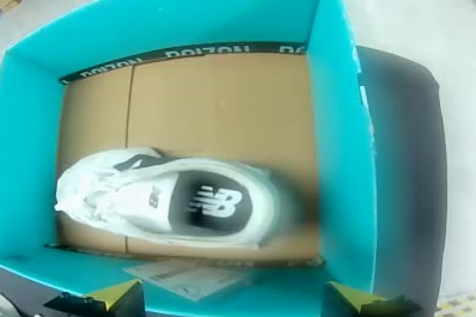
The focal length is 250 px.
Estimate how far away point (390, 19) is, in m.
0.28
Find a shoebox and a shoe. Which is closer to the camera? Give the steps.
Shoebox: at (230, 65), depth ≈ 30.5 cm
Shoe: at (193, 202), depth ≈ 25.4 cm
Compare the depths: 25.4 < 30.5
Closer: shoe
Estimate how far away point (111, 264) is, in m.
0.26
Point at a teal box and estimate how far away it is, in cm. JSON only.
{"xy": [291, 6], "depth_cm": 20.4}
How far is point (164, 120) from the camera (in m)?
0.32
